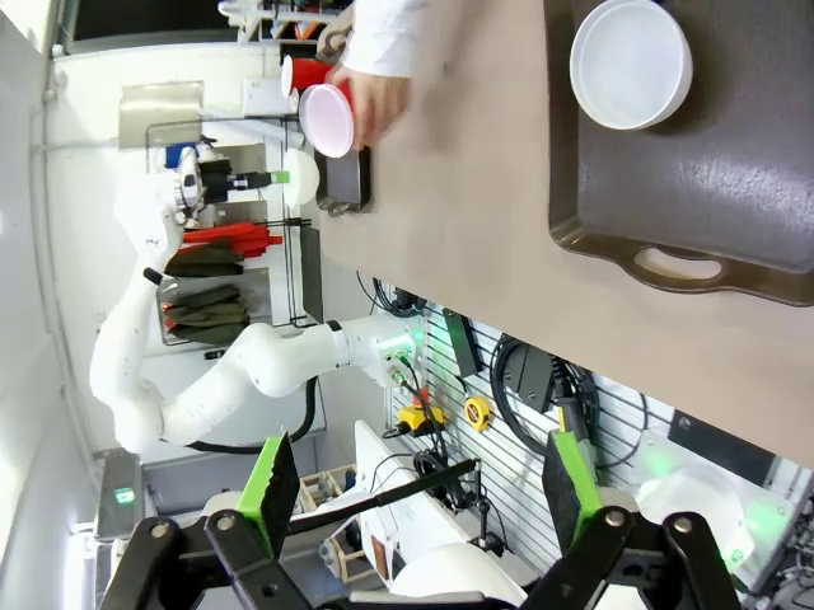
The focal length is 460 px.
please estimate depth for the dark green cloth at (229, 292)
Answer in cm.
427.8

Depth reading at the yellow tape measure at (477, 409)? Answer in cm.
88.4

